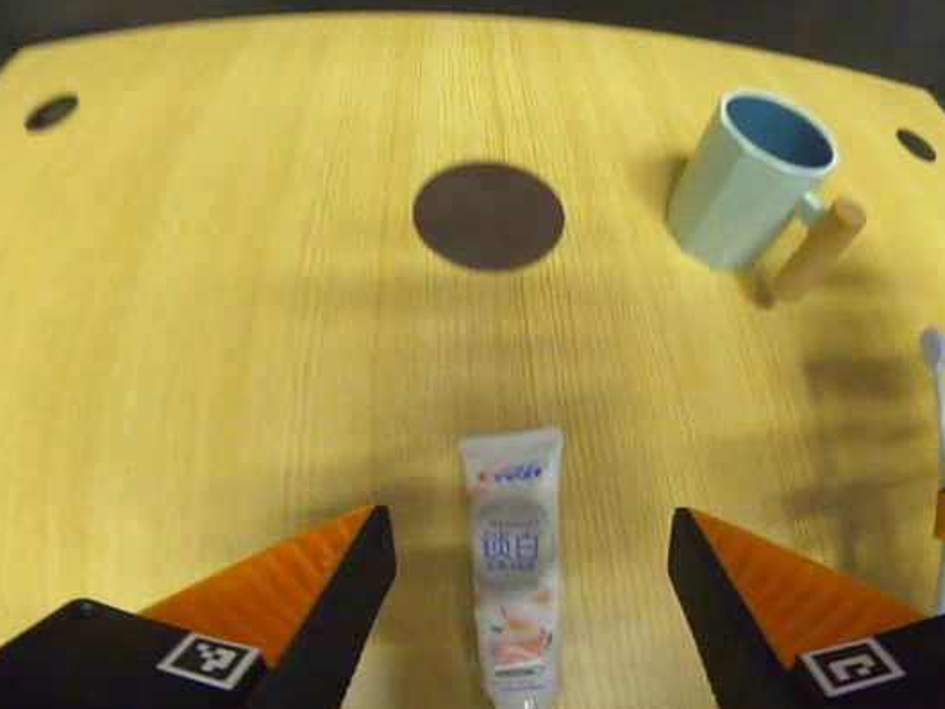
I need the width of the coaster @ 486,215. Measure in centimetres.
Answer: Around 8.7 centimetres, I'd say.
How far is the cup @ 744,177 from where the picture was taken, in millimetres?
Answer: 270 millimetres, roughly.
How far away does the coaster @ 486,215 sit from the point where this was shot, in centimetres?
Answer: 32.2 centimetres or so.
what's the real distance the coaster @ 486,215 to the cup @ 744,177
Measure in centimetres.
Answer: About 14.3 centimetres apart.
